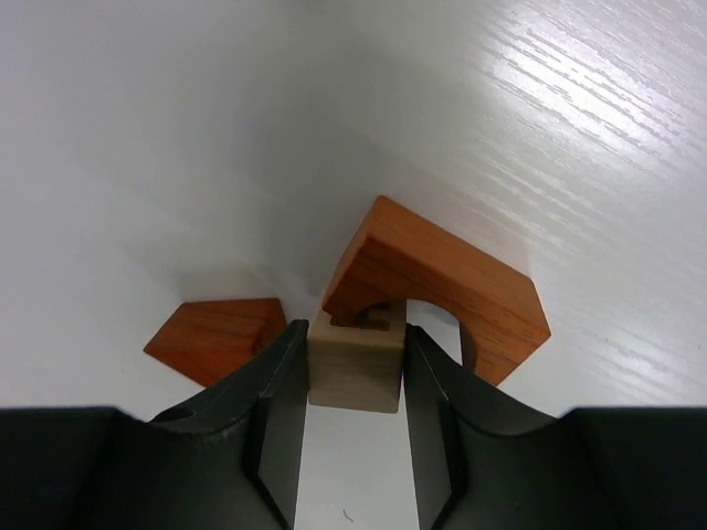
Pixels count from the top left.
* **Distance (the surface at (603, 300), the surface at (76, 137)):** 183 mm
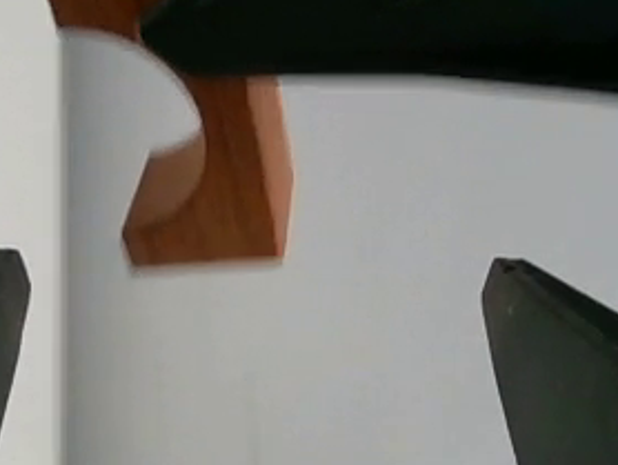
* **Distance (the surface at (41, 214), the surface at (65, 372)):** 164 mm
